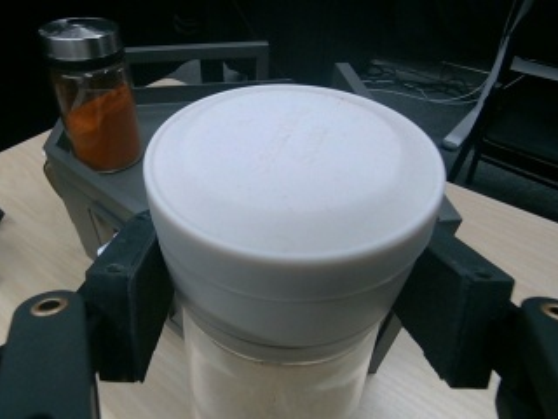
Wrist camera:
- depth of the spice jar at pixel (91, 96)
Measure in inches. Roughly is fine.
- about 10 inches
- What's the range from the camera to pixel (382, 30)? Measure in inches. Roughly is fine.
- about 99 inches
- Tell me which of pixel (89, 156) and pixel (517, 393) sits nearer to the lens.
- pixel (517, 393)
- What depth would a depth sensor at the camera report for pixel (2, 187)? Measure in inches. Roughly is fine.
- about 17 inches
- Pixel (445, 74) is less than 40 inches from camera, true?
- no
- Less than 160 inches between the lens and pixel (307, 54)?
- yes
- Tell me the distance between the spice jar at pixel (91, 96) and pixel (445, 74). Measure in inches. Roughly is fine.
- about 107 inches
